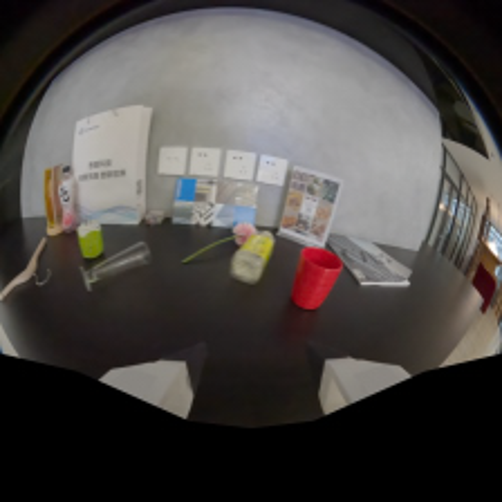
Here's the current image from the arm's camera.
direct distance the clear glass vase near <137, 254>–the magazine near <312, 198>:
46.2 centimetres
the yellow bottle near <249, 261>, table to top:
5.5 centimetres
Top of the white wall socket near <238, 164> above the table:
21.9 centimetres
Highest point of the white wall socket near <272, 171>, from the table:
21.8 centimetres
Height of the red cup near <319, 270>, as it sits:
8.8 centimetres
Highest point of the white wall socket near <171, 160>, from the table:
21.7 centimetres
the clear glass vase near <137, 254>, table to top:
3.0 centimetres
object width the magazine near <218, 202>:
13.5 centimetres
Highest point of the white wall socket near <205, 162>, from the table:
22.3 centimetres
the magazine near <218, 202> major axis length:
23.6 centimetres
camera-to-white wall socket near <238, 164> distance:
53.1 centimetres
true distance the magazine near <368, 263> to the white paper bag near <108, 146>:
81.7 centimetres
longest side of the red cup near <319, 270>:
9.8 centimetres
